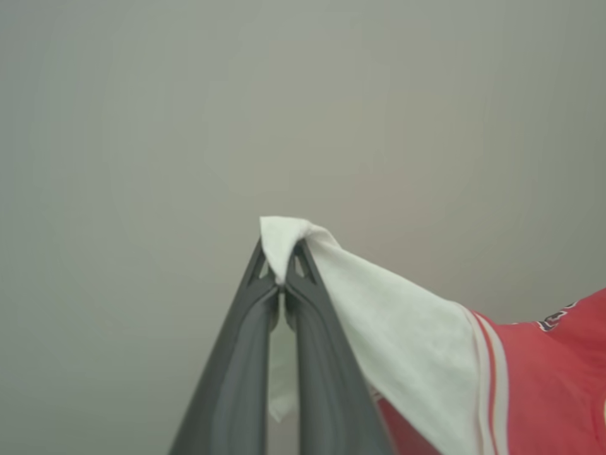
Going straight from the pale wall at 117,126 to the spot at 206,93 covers 0.106 m.
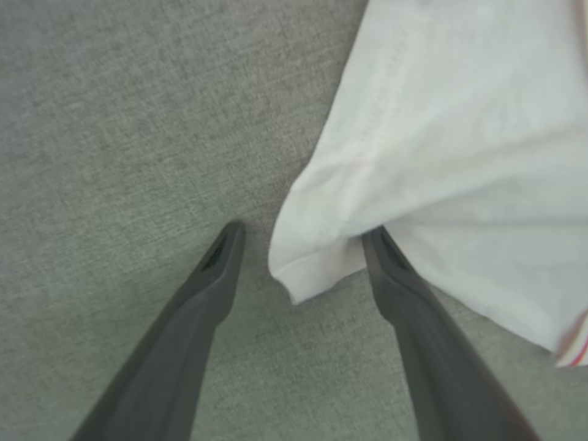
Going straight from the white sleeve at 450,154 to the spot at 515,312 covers 0.066 m.
